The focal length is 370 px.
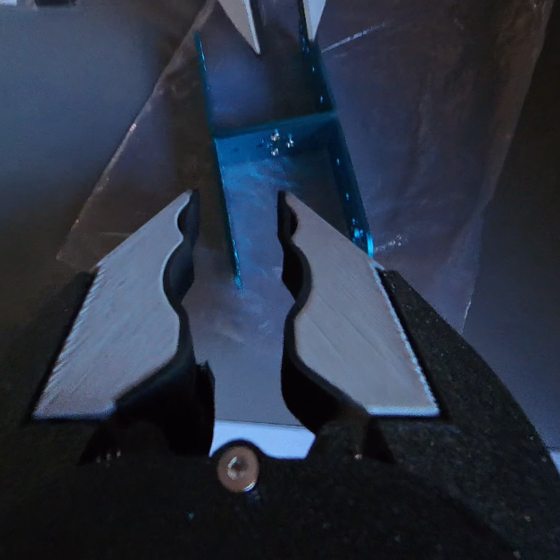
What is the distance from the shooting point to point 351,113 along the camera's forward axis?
0.18 m

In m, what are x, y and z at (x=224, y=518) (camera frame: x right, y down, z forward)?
(-0.008, 0.029, 0.051)

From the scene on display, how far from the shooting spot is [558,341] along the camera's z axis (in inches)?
6.74

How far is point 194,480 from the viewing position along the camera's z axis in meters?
0.05

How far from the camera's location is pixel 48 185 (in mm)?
168

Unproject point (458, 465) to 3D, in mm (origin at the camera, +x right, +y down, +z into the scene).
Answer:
(26, 27, 63)

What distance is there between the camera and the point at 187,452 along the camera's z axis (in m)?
0.16

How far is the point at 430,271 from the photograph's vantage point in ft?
0.56

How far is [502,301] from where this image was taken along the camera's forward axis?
0.565ft

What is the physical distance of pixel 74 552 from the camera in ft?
0.15

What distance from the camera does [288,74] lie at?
0.18 m
